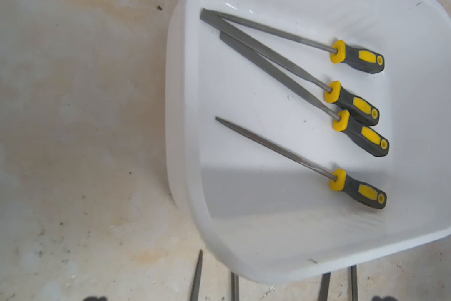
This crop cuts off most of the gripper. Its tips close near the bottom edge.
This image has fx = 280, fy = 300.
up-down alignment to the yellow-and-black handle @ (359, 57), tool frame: 4cm up
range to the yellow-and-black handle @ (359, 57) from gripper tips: 21cm
